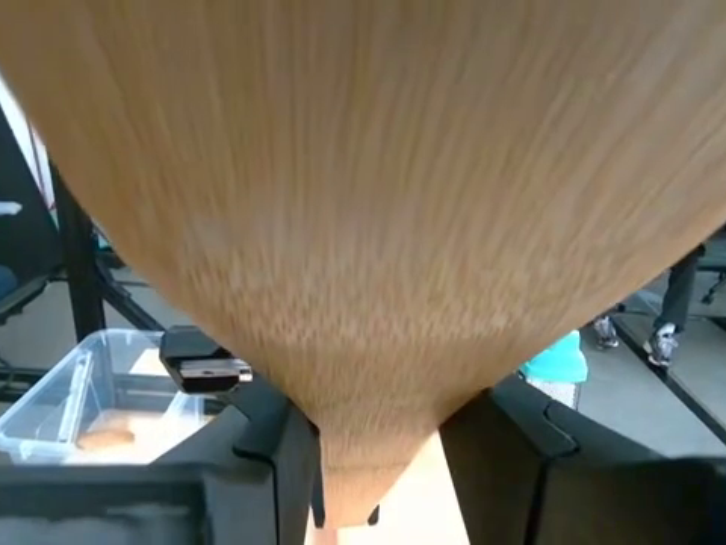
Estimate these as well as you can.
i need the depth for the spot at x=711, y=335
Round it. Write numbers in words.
eleven feet
